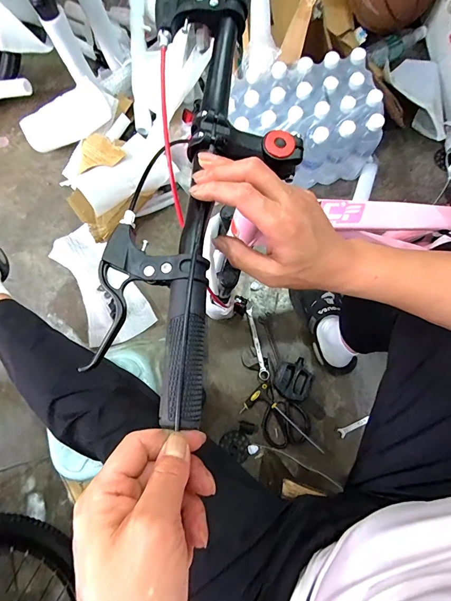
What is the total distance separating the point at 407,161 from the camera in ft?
3.254

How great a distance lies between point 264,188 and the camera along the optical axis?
0.950 ft

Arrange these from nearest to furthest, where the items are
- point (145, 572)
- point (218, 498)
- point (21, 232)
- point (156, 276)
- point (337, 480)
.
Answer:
1. point (145, 572)
2. point (156, 276)
3. point (218, 498)
4. point (337, 480)
5. point (21, 232)

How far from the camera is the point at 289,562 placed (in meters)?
0.408

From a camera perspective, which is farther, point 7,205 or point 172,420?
point 7,205

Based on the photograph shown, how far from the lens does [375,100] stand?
0.776 meters

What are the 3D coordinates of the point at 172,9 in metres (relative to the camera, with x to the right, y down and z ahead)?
(-0.052, -0.289, 0.338)

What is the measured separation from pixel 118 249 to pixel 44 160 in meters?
0.902

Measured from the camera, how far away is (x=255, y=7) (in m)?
0.871

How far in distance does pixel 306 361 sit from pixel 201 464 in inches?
26.32

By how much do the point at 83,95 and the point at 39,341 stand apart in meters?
0.664

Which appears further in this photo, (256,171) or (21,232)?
(21,232)

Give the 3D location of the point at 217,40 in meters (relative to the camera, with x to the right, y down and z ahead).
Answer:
(-0.008, -0.269, 0.353)

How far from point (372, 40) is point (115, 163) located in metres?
0.910

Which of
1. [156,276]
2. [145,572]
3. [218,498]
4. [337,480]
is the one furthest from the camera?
[337,480]

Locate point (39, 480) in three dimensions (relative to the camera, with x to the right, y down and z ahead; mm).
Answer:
(-453, 437, 828)

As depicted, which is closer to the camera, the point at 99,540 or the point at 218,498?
the point at 99,540

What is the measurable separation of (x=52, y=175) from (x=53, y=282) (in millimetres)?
323

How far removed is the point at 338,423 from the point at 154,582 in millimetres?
751

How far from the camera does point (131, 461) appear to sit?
22.2cm

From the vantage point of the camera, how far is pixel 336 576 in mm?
324

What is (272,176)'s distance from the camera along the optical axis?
11.49 inches

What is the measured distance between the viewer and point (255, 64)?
2.746ft
